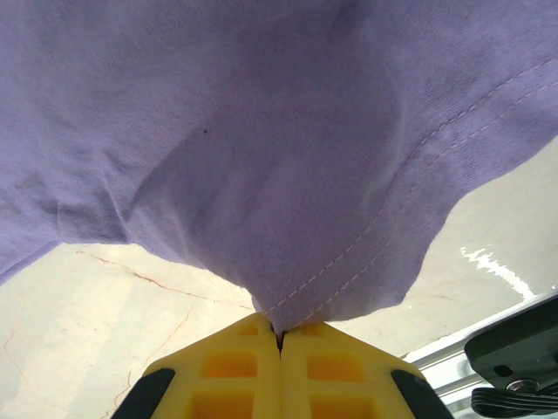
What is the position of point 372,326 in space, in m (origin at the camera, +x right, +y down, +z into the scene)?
(0.043, 0.053, 0.155)

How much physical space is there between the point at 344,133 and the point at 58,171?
92mm

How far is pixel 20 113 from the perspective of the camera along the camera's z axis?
10.3cm

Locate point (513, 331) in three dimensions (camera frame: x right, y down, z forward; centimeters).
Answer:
(10.4, 5.4, 15.0)

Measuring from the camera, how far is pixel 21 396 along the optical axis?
0.675 ft

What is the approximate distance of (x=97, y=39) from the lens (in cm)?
9.0

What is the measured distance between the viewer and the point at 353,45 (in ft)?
0.287

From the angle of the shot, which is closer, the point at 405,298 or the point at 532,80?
the point at 532,80

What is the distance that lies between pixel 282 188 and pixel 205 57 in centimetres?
4.1

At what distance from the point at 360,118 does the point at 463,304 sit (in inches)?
3.94

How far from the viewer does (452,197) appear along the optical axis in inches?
3.99

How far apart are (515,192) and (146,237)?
127 millimetres

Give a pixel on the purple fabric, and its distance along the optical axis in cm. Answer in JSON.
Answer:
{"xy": [261, 131], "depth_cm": 9.9}

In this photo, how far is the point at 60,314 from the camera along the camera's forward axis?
159 millimetres

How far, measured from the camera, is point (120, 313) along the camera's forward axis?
0.157 m

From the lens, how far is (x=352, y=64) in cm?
9.0

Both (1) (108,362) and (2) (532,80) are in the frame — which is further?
(1) (108,362)

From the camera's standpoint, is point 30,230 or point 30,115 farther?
point 30,230
